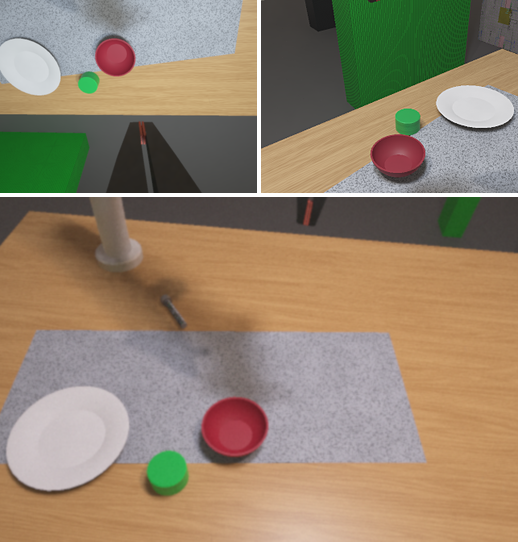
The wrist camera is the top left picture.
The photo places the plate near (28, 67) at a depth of 470 mm.
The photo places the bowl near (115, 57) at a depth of 438 mm.
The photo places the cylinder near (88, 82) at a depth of 452 mm.
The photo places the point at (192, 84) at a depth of 472 mm.
